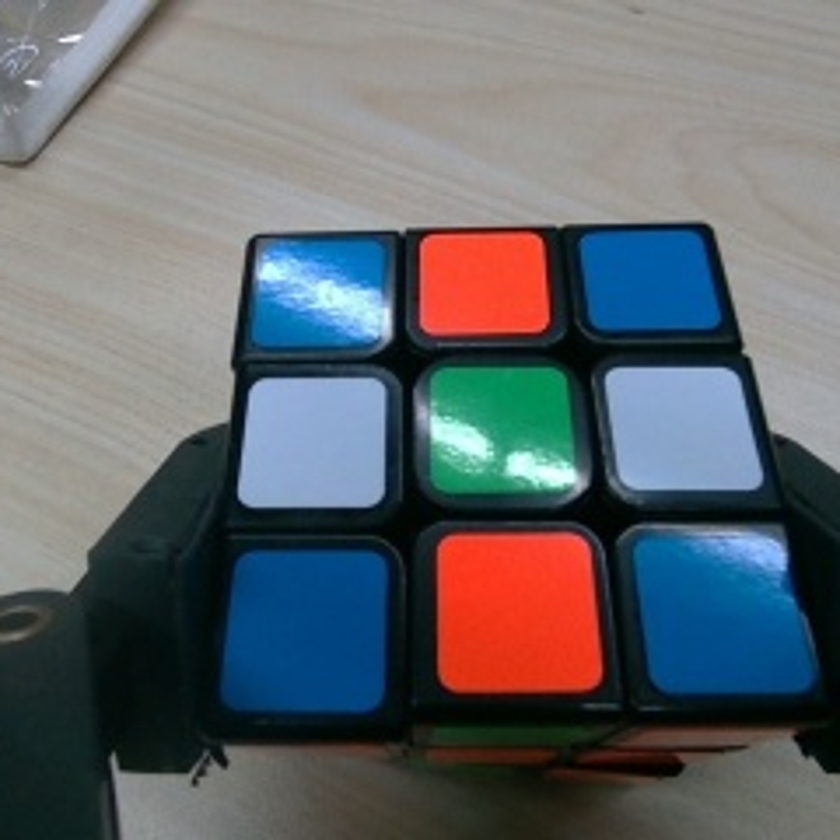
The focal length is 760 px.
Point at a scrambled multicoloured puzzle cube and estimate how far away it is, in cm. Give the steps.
Pixel: (512, 603)
Endpoints: (229, 498), (778, 498)
Apparent size = 778 - 229 = 549 px
True size ≈ 4.9 cm
Depth = focal length · true size / apparent size = 760 · 4.9 / 549 = 6.8 cm
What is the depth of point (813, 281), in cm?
15.5
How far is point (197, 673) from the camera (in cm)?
6.5
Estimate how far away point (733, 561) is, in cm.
6.4
